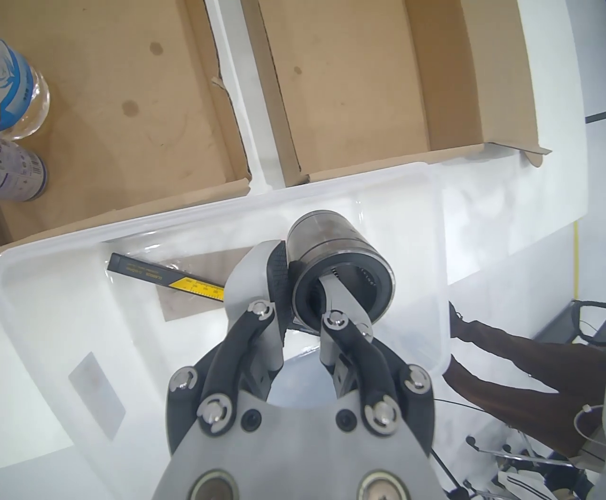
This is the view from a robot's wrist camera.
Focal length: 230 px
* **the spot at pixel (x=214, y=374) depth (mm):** 71
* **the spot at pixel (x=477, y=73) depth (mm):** 214
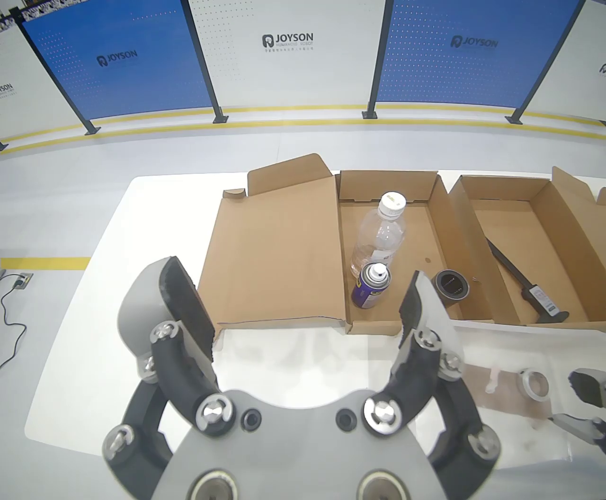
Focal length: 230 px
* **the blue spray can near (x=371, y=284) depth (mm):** 315
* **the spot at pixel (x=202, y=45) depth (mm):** 1742
